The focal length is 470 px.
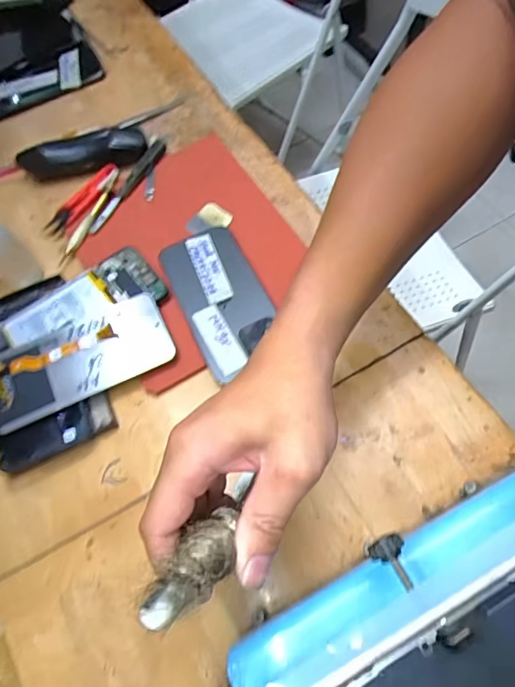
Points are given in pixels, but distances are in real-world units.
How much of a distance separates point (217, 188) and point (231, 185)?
0.016m

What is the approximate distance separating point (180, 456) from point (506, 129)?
0.905 feet

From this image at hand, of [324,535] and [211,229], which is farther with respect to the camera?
[211,229]

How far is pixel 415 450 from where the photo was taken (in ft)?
1.225

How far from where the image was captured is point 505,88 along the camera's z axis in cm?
27.0

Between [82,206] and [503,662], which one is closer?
[503,662]

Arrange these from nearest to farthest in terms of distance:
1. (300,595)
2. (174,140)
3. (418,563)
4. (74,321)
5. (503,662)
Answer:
1. (503,662)
2. (418,563)
3. (300,595)
4. (74,321)
5. (174,140)

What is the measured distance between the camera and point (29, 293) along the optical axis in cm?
44.5

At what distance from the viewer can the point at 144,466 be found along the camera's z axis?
0.384 metres

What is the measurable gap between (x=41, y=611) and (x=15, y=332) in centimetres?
22.6

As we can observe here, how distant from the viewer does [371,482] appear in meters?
0.364

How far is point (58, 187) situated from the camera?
50.0 cm

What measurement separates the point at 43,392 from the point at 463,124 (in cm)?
36.5

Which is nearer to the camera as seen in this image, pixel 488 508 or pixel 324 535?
pixel 488 508

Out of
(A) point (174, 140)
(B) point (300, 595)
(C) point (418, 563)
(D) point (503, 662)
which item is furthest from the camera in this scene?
(A) point (174, 140)

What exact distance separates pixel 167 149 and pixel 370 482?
407mm

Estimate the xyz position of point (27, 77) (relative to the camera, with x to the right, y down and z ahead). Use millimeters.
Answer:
(-277, -320, 560)

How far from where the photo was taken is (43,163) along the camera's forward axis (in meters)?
0.498

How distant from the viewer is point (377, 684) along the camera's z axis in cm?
19.8

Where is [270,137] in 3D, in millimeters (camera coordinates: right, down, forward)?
(41, -645, 1455)

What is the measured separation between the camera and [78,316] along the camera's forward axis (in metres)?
0.419

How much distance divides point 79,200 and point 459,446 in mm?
432

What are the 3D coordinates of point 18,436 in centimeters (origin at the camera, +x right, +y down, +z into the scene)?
(-19.3, 7.5, 37.6)
